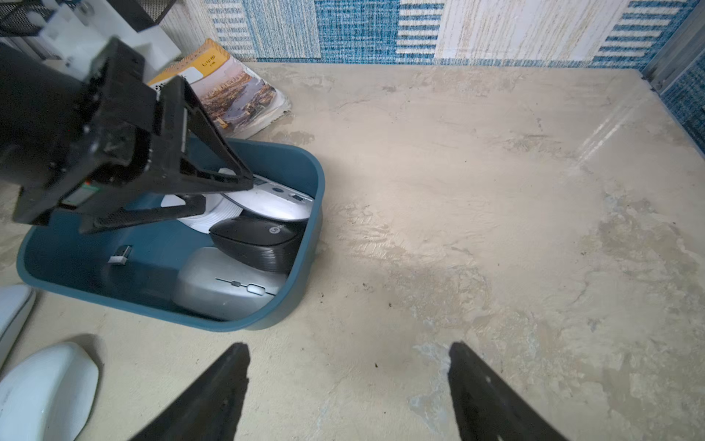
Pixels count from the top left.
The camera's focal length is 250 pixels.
### How far is the silver mouse at (225, 283) from me, looking through this camera? No need to be exact.
The camera is separated from the silver mouse at (225, 283) by 220 mm.

### Report fingertip-to-storage box at (318, 179) range. No need to be exact.
Measured at the fingertips, my distance to the storage box at (318, 179) is 165 mm.

### In the left-right direction, how far is the silver mouse at (225, 283) from the fingers? No need to be exact.
Centering the tool tip on the silver mouse at (225, 283) calls for a sideways translation of 110 mm left.

